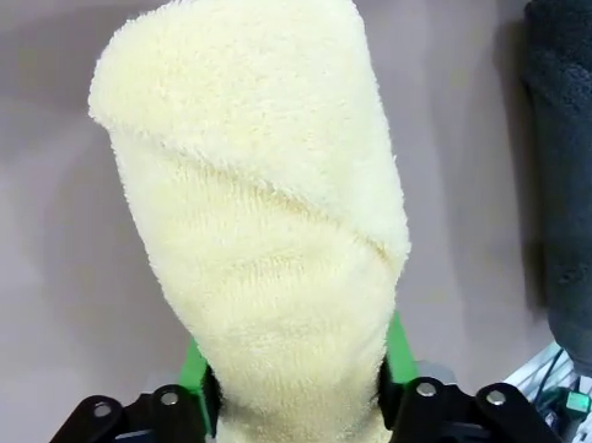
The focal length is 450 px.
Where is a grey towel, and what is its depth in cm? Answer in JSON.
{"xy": [591, 71], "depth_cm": 15.8}
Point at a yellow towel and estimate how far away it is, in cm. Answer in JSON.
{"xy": [236, 102], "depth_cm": 8.4}
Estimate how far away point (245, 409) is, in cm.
11.3
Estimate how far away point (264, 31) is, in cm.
8.3
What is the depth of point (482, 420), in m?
0.09
